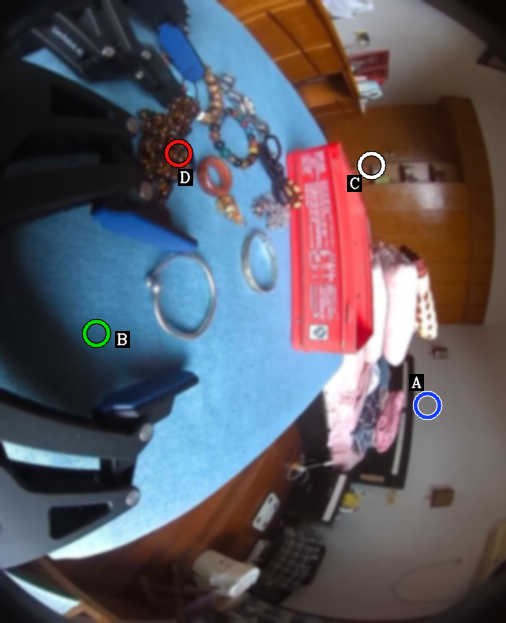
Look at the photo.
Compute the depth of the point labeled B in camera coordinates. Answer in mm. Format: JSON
{"answer_mm": 83}

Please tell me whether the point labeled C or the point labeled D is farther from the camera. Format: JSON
{"answer": "point labeled C"}

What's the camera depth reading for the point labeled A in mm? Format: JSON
{"answer_mm": 2122}

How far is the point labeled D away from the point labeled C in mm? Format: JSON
{"answer_mm": 3828}

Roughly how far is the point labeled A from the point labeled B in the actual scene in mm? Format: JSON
{"answer_mm": 3184}

